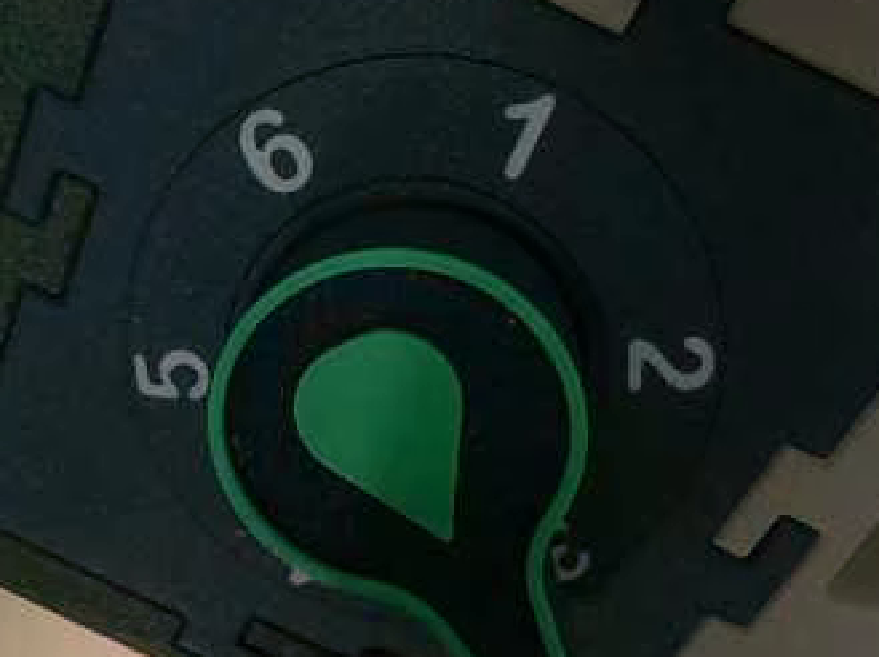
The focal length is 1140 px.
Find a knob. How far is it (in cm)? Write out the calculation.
Pixel: (396, 458)
Endpoints: (217, 480), (574, 493)
Span in pixels = sqrt((574 - 217)^2 + (493 - 480)^2) = 357 px
Real span ≈ 3.9 cm
Distance from the camera = focal length * real span / span in pixels = 1140 * 3.9 / 357 = 12.5 cm
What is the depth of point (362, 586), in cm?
13.1
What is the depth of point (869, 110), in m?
0.117
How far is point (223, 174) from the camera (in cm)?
13.4
